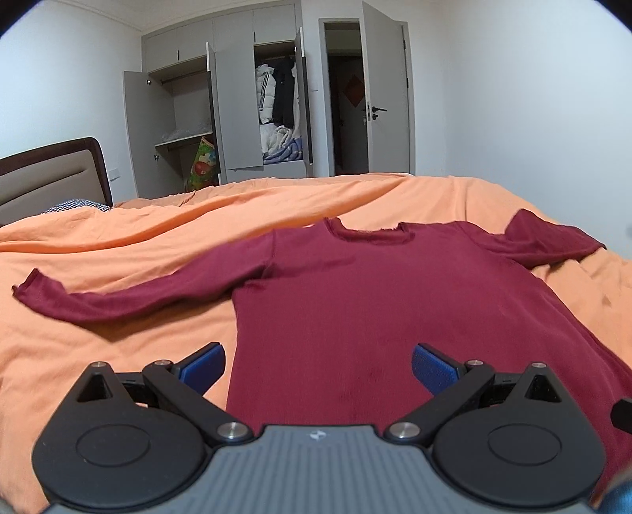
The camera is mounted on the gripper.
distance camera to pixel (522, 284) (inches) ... 12.6
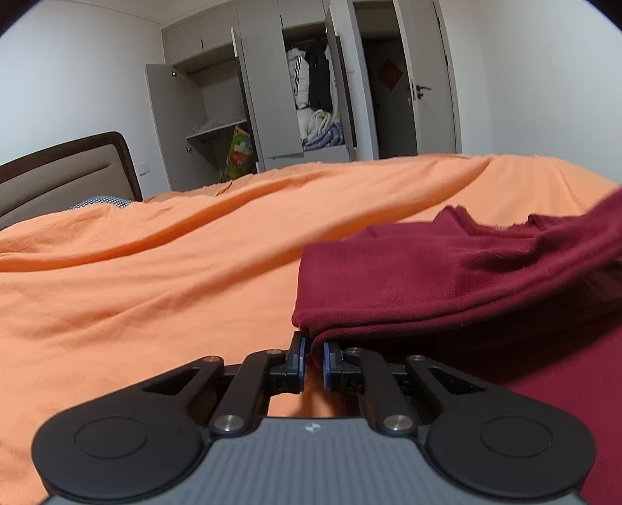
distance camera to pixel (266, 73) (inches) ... 86.9
